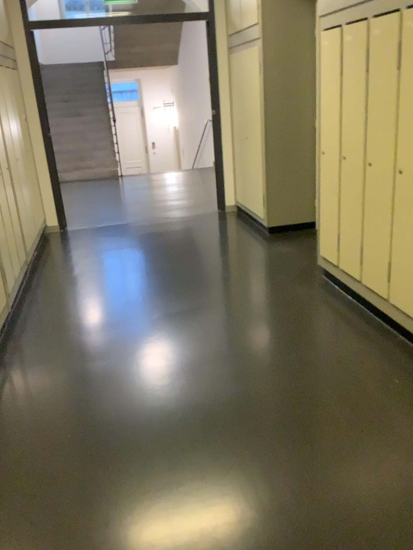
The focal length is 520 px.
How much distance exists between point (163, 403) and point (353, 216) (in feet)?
5.81

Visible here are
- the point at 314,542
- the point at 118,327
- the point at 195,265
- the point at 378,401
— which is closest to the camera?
the point at 314,542

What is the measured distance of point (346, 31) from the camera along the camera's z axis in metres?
3.15

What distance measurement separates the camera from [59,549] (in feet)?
5.90

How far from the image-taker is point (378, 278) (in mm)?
3197

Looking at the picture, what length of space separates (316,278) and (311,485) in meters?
2.29

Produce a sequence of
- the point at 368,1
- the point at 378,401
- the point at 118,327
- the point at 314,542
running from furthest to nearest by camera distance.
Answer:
the point at 118,327
the point at 368,1
the point at 378,401
the point at 314,542

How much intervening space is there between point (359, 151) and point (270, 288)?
124cm

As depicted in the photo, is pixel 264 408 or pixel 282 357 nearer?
pixel 264 408

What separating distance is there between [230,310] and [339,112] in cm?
151

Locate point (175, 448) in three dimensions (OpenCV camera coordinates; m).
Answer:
(-0.13, 0.76, 2.28)

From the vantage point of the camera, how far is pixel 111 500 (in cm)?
200

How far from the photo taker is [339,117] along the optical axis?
3.41 m

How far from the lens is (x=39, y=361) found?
3.09m

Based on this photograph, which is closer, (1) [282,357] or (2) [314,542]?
(2) [314,542]

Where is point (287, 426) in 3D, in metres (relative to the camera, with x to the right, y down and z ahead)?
(0.37, 0.69, 2.36)

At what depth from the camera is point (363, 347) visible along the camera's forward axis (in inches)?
118

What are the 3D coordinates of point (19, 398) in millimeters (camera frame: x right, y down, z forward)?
(-976, 650, 2722)

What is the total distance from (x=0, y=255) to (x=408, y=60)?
267 centimetres

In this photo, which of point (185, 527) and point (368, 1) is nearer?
point (185, 527)

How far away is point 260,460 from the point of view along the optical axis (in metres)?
2.16

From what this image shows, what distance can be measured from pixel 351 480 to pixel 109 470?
977 millimetres

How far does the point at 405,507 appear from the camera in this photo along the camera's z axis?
1.86m
